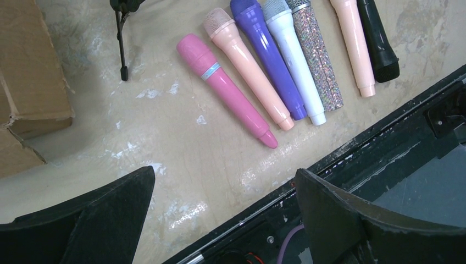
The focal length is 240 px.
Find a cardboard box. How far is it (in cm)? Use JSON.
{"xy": [36, 112], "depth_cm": 25.3}
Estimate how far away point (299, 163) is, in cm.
45.5
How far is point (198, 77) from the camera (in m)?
0.406
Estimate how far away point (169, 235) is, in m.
0.406
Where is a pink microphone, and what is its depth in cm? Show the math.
Location: (198, 56)
Edges: (182, 38), (275, 147)
Apparent size = √((275 − 182)² + (147 − 38)²) = 143 px
Physical size ≈ 23.4 cm
Distance from the camera = focal length × physical size ÷ apparent size = 240 × 23.4 ÷ 143 = 39.3 cm
